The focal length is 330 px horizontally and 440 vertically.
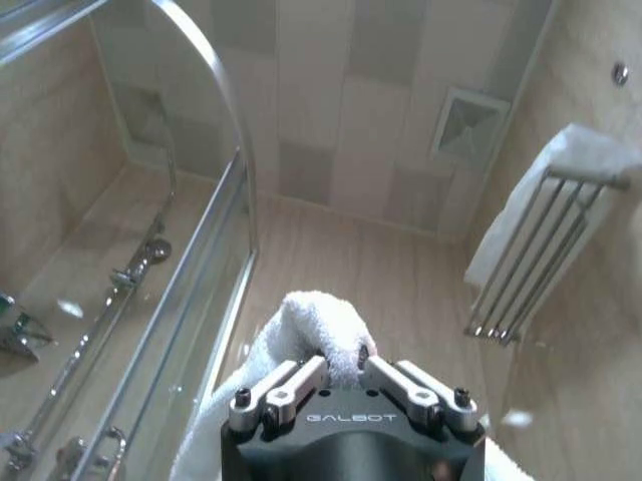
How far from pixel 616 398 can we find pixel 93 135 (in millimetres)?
2098

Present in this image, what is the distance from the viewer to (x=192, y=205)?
1714mm

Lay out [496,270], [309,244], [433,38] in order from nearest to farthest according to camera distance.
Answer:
1. [496,270]
2. [433,38]
3. [309,244]

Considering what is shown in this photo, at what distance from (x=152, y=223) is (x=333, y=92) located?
3.283 feet

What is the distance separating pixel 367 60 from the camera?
1385 millimetres

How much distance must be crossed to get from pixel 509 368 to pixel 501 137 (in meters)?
0.762

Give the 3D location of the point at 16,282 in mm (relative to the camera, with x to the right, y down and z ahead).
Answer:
(-1230, 108, 1295)

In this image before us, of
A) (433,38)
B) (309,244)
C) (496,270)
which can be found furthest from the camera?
(309,244)

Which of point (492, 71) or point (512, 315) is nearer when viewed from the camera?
point (512, 315)

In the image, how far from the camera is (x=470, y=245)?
66.75 inches

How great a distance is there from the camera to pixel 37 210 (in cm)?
134.3

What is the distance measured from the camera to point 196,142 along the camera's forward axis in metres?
1.698

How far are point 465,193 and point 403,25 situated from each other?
69.8 centimetres

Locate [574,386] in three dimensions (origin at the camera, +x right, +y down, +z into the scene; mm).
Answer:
(682, 286, 874)

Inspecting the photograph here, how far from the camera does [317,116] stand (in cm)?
155.0

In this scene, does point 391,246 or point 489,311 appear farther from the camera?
point 391,246

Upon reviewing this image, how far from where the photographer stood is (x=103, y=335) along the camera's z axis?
4.195 feet

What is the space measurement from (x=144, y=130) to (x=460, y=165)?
1.448 meters

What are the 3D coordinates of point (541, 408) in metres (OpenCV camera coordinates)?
(0.673, 0.376, 0.994)

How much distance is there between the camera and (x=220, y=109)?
156.7 cm

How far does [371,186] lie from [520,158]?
673 mm

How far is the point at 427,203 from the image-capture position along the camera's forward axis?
5.580ft

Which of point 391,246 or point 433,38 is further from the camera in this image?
point 391,246
